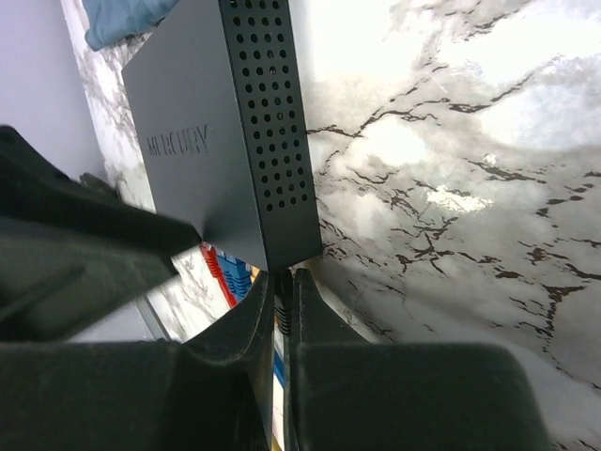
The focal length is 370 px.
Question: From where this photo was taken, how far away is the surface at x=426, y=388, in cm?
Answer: ~3.1 centimetres

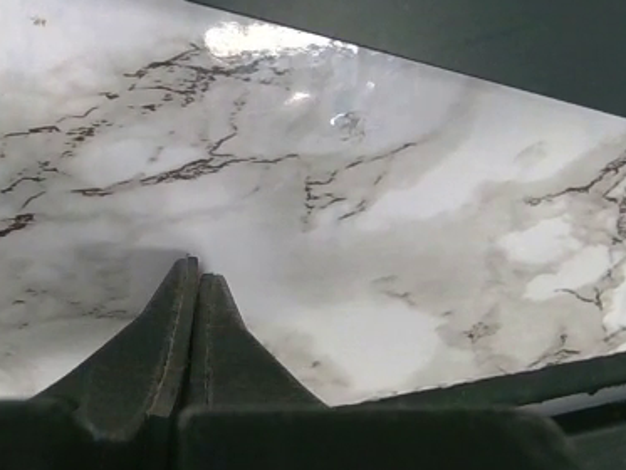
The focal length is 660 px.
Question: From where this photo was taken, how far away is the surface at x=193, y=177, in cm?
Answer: ~13.8 centimetres

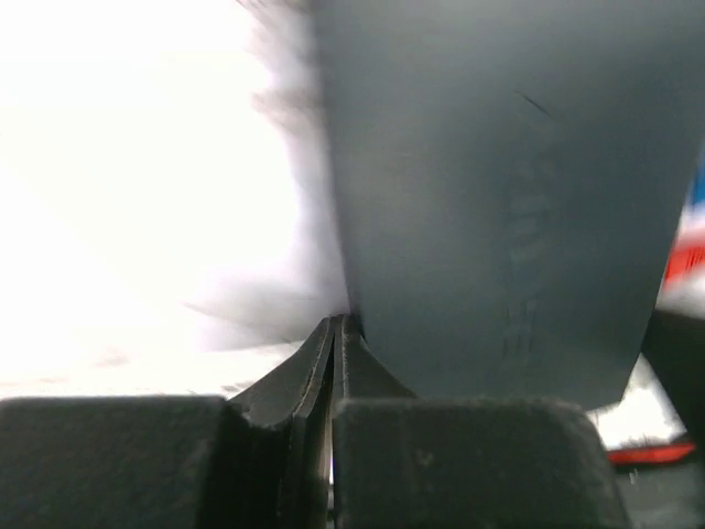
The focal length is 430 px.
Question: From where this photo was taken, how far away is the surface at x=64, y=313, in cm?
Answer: ~12.8 centimetres

